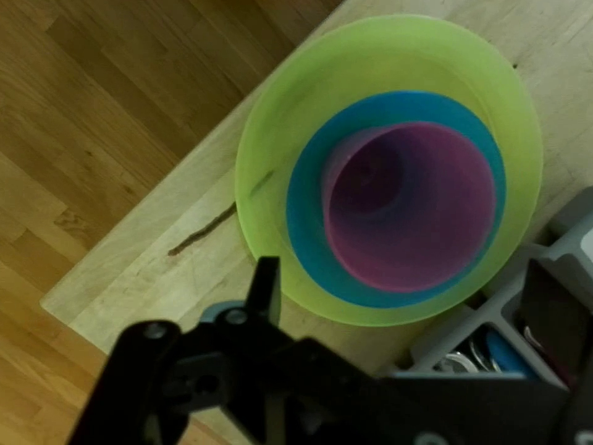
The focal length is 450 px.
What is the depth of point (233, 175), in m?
0.270
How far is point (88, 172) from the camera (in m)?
1.123
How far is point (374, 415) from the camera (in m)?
0.075
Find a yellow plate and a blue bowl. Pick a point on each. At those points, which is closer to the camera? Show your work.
Yellow plate: pixel (389, 53), depth ≈ 26.1 cm
Blue bowl: pixel (395, 107), depth ≈ 22.1 cm
Compare the depths: 22.1 < 26.1
Closer: blue bowl
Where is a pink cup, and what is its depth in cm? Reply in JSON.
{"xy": [408, 187], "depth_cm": 27.1}
